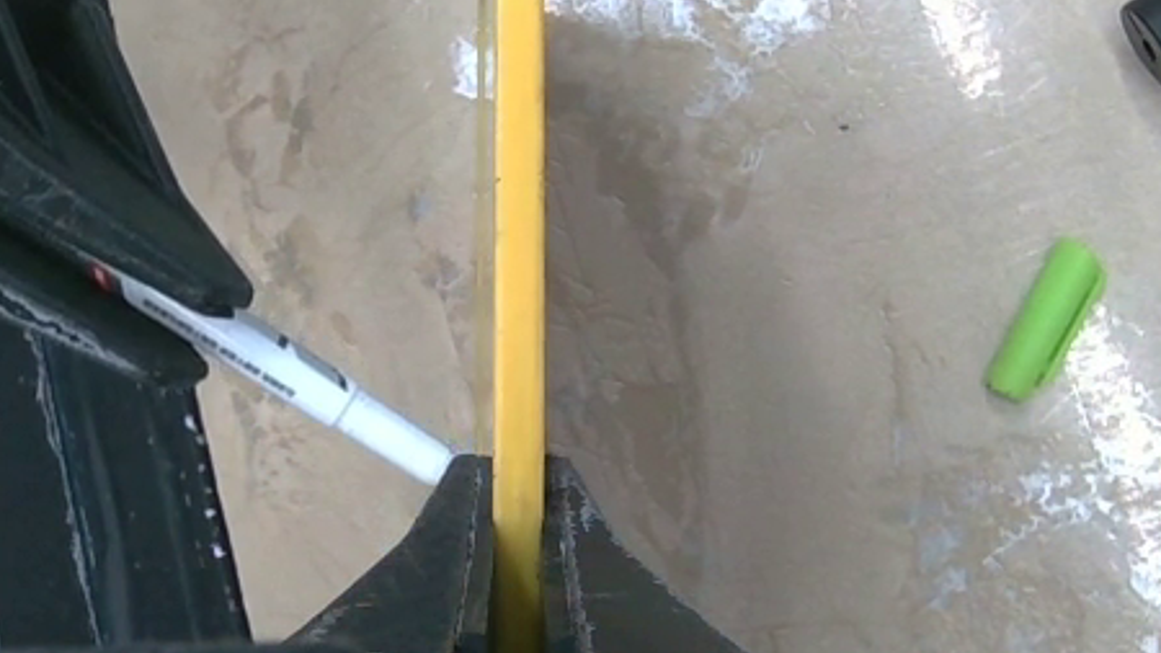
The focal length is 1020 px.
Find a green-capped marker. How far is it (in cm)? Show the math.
Pixel: (1056, 308)
Edges: (1009, 399), (1088, 249)
Size in the image = √((1088 - 1009)² + (399 - 249)²) = 170 px
Real size ≈ 4.2 cm
Distance = focal length × real size / size in the image = 1020 × 4.2 / 170 = 25.2 cm
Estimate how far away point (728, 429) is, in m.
0.29
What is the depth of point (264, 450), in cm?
35.9
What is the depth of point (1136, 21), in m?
0.24
